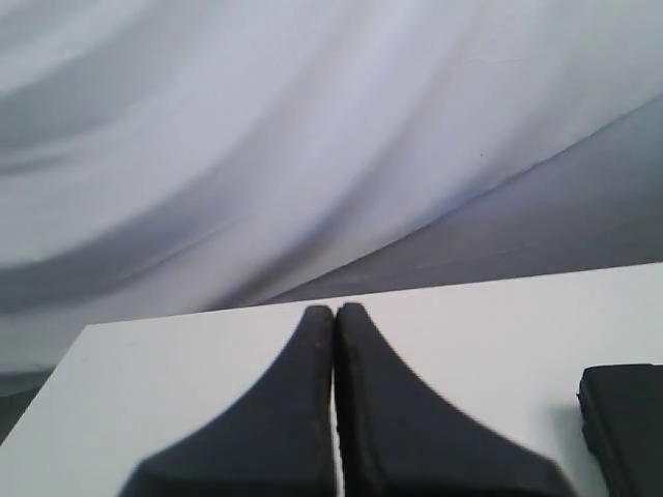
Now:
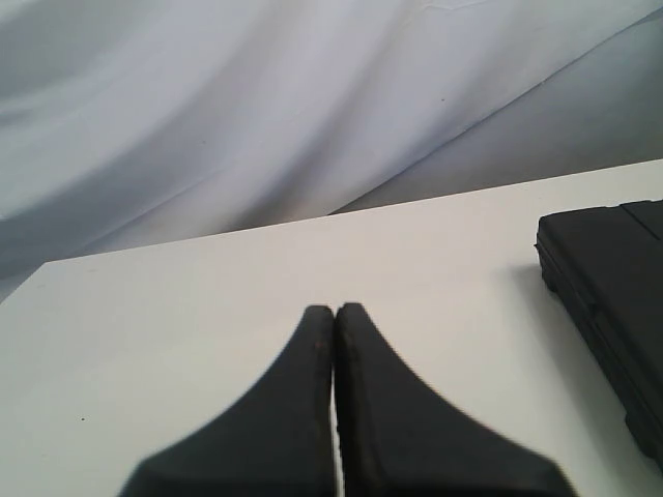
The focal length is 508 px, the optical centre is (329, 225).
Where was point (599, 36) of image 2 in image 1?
[650, 94]
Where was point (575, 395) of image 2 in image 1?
out of view
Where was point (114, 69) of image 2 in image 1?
[144, 119]
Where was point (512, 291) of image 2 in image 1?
[551, 444]
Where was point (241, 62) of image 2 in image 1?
[273, 116]
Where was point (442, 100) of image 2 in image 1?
[479, 155]
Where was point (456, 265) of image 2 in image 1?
[493, 394]
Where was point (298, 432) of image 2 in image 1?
on the gripper
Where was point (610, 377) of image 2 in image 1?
out of view
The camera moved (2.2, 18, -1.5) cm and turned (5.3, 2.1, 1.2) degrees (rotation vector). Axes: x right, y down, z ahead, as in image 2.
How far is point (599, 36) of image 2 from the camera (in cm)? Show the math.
In image 1: (650, 94)
Lens distortion: small
Corrected for the turn = (650, 94) rotated by (-5.3, -2.1, -1.2) degrees = (616, 139)
Parallax in y = 139 - 36 = 103 px
Pixels from centre = 139 - 225 = -86 px
Depth = (focal length * move down - pixels from centre * move ahead) / parallax = (508 * 18 - (-86) * (-1.5)) / 103 = (9144 - 129) / 103 = 9015 / 103 = 87.5 cm
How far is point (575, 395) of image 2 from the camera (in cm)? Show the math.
In image 1: out of view, so can't triangulate
Depth ~ 35.8 cm
